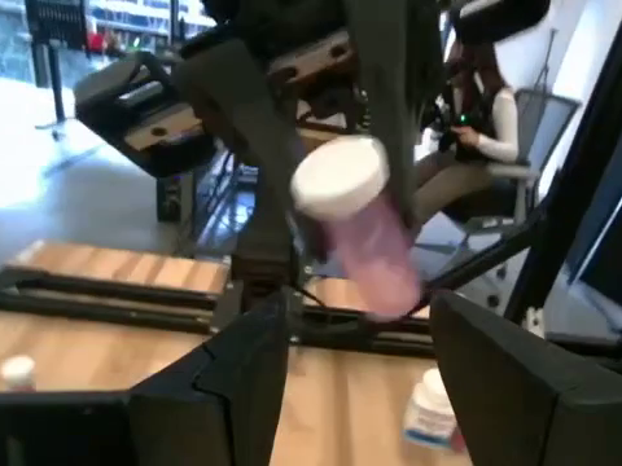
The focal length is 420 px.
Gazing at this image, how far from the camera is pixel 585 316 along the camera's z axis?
237.1 cm

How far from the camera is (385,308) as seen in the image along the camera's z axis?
13.8 cm

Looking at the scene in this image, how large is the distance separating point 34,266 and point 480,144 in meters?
1.763

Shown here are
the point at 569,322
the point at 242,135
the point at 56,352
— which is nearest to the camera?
the point at 242,135

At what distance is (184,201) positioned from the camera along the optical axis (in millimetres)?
2089

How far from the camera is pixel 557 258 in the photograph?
20.80 inches

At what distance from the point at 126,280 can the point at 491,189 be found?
5.695 ft

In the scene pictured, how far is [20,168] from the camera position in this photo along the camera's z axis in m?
3.076

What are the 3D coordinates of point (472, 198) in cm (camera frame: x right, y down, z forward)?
(77.1, -16.4, 198.7)

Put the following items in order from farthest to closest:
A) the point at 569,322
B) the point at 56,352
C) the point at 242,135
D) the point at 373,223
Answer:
the point at 569,322
the point at 56,352
the point at 242,135
the point at 373,223

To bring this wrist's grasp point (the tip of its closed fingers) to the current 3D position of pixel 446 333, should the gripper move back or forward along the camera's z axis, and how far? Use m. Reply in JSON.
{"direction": "back", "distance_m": 0.018}

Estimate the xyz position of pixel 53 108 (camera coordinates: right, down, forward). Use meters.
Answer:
(-2.468, -1.201, 4.062)

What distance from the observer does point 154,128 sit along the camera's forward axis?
0.177 meters

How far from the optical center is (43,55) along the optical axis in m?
4.090

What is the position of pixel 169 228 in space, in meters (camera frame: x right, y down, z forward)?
(-0.875, -0.028, 2.610)

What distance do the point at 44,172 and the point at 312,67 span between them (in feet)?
11.628

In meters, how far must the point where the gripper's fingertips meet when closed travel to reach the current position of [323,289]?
0.622

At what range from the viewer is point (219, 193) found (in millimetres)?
2712

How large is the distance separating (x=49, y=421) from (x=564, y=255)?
600 mm

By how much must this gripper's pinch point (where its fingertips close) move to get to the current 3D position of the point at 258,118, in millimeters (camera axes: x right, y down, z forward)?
(-30, -59, 33)

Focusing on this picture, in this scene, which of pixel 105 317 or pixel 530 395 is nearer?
pixel 530 395

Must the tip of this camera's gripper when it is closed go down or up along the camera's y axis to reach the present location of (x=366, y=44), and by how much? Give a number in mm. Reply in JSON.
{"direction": "up", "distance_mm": 80}

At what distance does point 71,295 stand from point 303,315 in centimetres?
33.9

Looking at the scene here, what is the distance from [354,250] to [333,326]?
0.501 metres

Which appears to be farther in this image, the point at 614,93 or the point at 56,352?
the point at 56,352

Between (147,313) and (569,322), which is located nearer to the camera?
(147,313)

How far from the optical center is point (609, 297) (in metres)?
2.470
